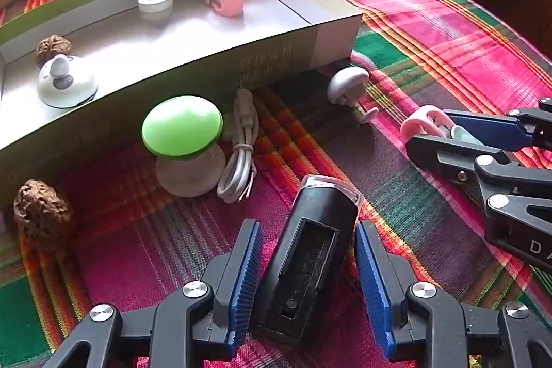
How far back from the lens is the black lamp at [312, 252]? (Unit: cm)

11 centimeters

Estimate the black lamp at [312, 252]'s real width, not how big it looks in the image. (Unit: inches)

1 inch

